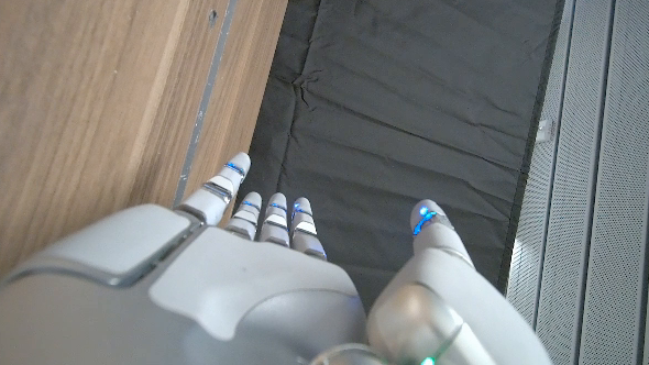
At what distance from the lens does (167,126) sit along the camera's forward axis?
0.198 m

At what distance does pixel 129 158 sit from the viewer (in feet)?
0.535

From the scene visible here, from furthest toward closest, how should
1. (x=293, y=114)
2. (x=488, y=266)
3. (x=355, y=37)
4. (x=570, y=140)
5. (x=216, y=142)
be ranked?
(x=570, y=140)
(x=488, y=266)
(x=355, y=37)
(x=293, y=114)
(x=216, y=142)

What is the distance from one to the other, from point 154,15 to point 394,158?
0.623m

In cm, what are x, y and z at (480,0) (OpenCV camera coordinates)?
(48.5, -52.5, 76.8)

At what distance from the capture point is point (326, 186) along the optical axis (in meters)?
0.638

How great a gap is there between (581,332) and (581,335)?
12 mm

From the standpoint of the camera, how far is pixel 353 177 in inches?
26.01

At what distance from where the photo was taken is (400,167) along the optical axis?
2.295ft

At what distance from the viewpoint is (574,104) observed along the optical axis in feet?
4.437

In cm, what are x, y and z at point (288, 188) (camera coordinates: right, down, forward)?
(-9.0, 1.4, 60.7)

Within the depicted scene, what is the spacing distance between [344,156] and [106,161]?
547 mm

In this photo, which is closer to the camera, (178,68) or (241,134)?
(178,68)

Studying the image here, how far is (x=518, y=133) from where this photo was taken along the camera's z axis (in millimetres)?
788

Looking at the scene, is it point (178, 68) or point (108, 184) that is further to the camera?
point (178, 68)

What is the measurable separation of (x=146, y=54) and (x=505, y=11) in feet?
3.336

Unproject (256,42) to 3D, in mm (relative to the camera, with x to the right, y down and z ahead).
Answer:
(-107, -204, 383)

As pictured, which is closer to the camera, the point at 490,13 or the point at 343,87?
the point at 343,87

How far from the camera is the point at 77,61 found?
0.113m

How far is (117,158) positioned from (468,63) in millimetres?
904

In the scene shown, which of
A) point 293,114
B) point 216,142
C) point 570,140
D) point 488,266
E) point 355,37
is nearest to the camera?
point 216,142

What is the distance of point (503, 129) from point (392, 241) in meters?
0.497

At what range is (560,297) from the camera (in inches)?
46.10
